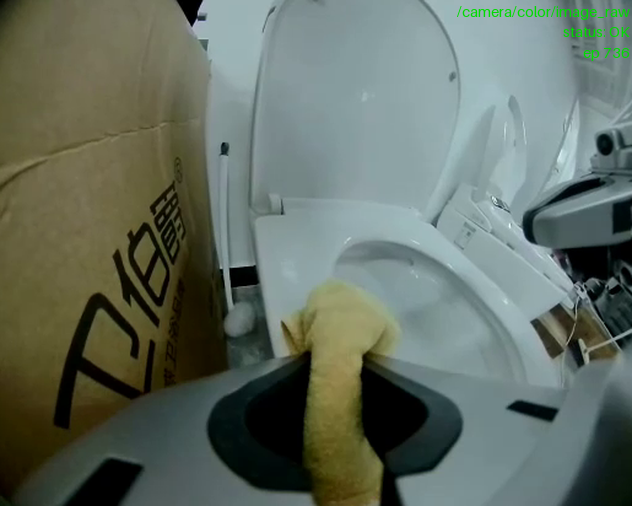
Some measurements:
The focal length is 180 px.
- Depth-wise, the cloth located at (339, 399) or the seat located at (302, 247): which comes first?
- The cloth, it seems.
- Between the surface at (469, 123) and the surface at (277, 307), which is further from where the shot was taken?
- That would be the surface at (469, 123).
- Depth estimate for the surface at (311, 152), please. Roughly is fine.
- It's roughly 24 centimeters from the lens.
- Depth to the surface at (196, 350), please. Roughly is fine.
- That's 21 centimeters.
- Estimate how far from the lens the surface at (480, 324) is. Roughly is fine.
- Roughly 23 centimeters.
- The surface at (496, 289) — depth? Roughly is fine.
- 23 centimeters, roughly.
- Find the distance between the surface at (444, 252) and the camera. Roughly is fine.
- Around 28 centimeters.
